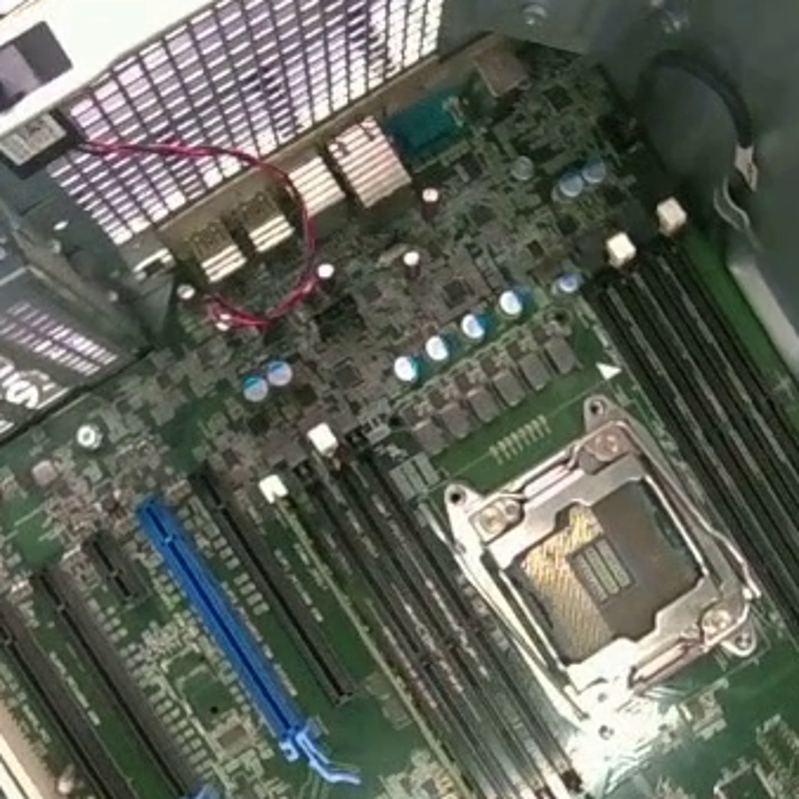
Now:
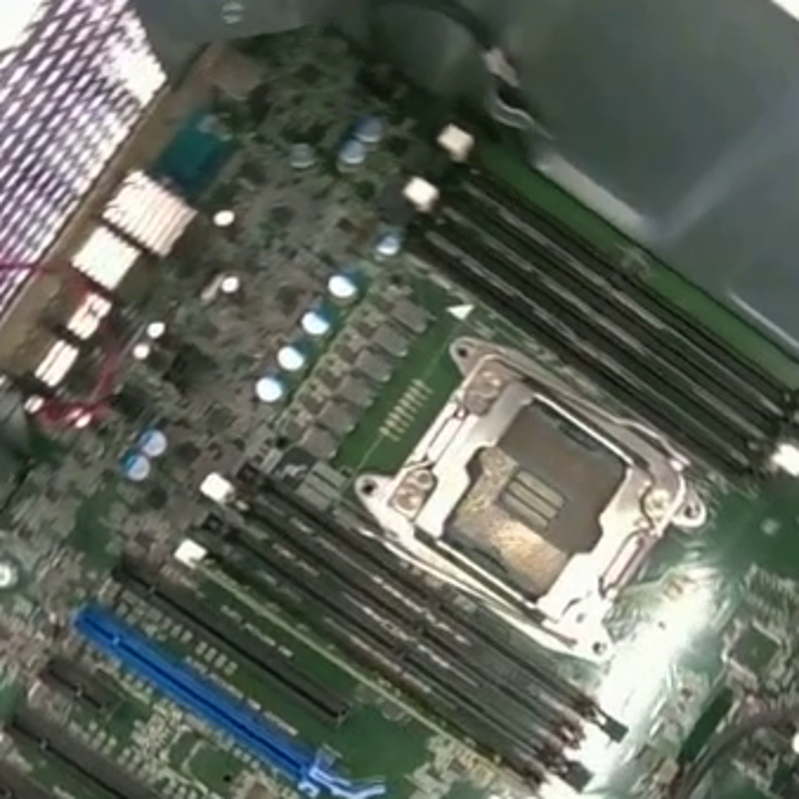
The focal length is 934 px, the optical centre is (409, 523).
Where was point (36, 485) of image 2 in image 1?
[153, 366]
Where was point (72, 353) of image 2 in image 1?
[240, 260]
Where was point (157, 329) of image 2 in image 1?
[325, 271]
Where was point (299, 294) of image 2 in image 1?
[467, 293]
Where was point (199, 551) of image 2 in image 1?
[281, 490]
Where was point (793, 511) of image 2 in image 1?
out of view
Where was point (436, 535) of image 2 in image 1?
[501, 566]
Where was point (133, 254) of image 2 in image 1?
[338, 194]
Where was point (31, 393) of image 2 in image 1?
[185, 281]
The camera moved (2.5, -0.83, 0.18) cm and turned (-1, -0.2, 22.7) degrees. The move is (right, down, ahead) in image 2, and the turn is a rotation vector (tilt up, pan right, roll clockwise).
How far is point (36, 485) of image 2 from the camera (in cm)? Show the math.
In image 1: (153, 366)
Lens distortion: small
Without the rotation = (153, 366) rotated by (1, 0.2, -22.7) degrees = (112, 460)
Disparity in x = 112 - 36 = 76 px
Pixels from centre = 112 - 409 = -297 px
Depth = (focal length * move right - pixels from centre * move ahead) / disparity = (934 * 2.5 - (-297) * 0.18) / 76 = (2335 - (-53.46)) / 76 = 2388.46 / 76 = 31.4 cm
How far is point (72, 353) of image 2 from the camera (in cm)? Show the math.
In image 1: (240, 260)
Lens distortion: small
Without the rotation = (240, 260) rotated by (1, 0.2, -22.7) degrees = (151, 328)
Disparity in x = 151 - 72 = 79 px
Pixels from centre = 151 - 409 = -258 px
Depth = (focal length * move right - pixels from centre * move ahead) / disparity = (934 * 2.5 - (-258) * 0.18) / 79 = (2335 - (-46.44)) / 79 = 2381.44 / 79 = 30.1 cm
